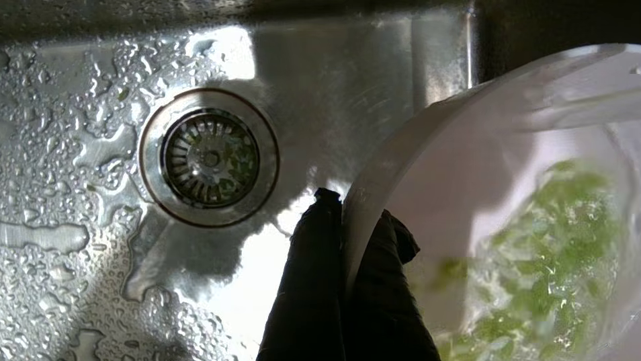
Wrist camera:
Can I get the width of the drain seen at (x=207, y=144)?
A) 11.9 centimetres
B) 21.6 centimetres

A)

Depth to the drain seen at (x=207, y=144), please.
A) 38.5 centimetres
B) 18.8 centimetres

A)

